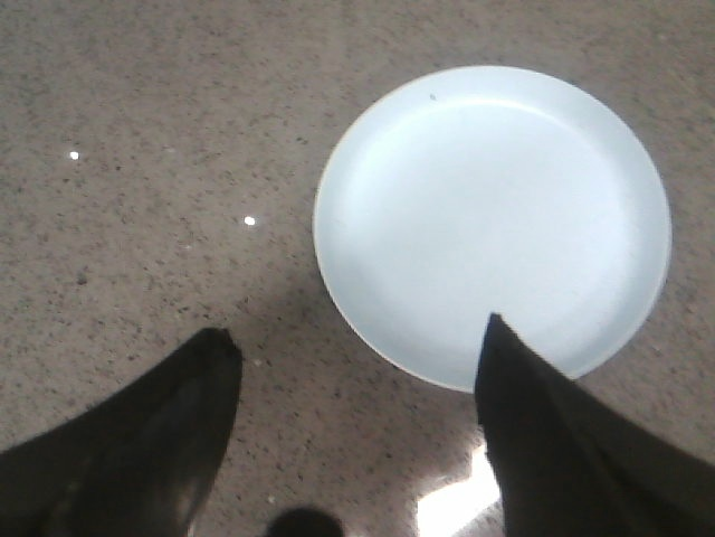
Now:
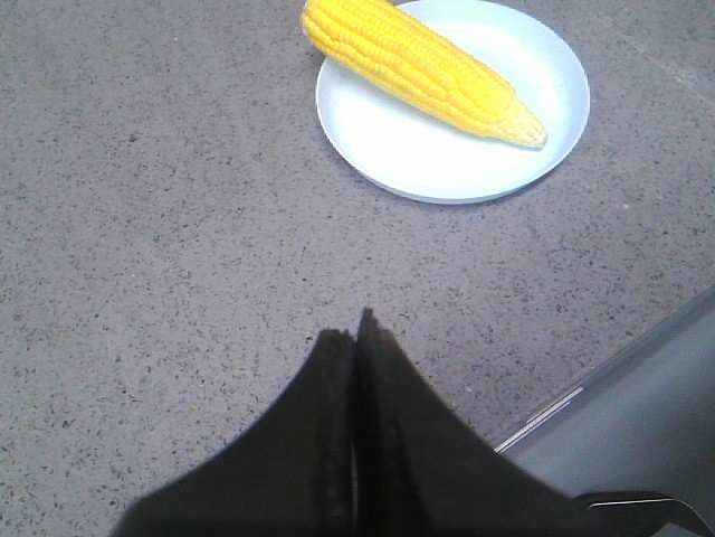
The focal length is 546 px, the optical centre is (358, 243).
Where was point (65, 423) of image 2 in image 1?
out of view
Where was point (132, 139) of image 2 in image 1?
[81, 281]
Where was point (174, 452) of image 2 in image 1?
out of view
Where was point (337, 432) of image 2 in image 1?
on the gripper
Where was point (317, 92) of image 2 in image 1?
[316, 225]
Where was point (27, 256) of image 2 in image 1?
out of view
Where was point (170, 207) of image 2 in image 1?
hidden
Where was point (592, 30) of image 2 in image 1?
[665, 101]
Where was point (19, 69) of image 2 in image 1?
out of view
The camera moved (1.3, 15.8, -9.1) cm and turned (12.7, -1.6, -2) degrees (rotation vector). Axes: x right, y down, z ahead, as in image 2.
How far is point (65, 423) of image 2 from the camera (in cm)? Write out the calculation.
In image 1: out of view, so can't triangulate
Depth by eye ≈ 29.6 cm
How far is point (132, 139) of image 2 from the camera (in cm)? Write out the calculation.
In image 1: (81, 281)
Lens distortion: small
With the camera's turn undone = (81, 281) rotated by (-12.7, 1.6, 2) degrees = (86, 395)
Shift in y = 395 − 139 = 256 px
Pixels from centre = 395 − 243 = 152 px
Depth = (focal length × move down − pixels from centre × move ahead) / shift = (546 × 15.8 − 152 × (-9.1)) / 256 = (8626.8 − (-1383.2)) / 256 = 10010 / 256 = 39.1 cm
